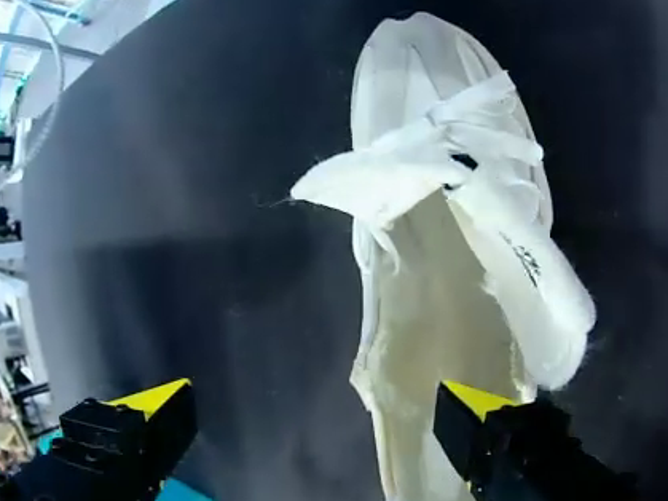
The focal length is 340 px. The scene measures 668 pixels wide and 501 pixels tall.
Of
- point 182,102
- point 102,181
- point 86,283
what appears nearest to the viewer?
point 182,102

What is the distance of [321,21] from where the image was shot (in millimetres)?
223

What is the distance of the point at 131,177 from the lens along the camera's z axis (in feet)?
1.084

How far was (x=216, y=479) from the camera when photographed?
32.7cm

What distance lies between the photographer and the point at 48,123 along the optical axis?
1.517 ft

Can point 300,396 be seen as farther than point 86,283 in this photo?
No

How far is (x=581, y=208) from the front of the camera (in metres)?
0.167

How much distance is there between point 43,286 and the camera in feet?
1.673

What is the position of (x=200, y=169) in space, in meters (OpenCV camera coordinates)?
(-0.121, -0.074, 0.283)

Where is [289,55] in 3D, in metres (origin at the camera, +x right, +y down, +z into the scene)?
(-0.034, -0.157, 0.237)

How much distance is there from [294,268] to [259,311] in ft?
0.169

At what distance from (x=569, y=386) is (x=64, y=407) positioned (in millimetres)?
946

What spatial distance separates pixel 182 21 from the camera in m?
0.284

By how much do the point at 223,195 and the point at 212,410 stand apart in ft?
0.723

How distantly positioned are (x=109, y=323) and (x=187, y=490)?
26.2cm

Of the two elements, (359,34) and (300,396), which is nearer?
(359,34)

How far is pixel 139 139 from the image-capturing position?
32.0 centimetres

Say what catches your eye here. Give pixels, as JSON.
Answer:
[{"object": "shoe", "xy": [450, 268]}]
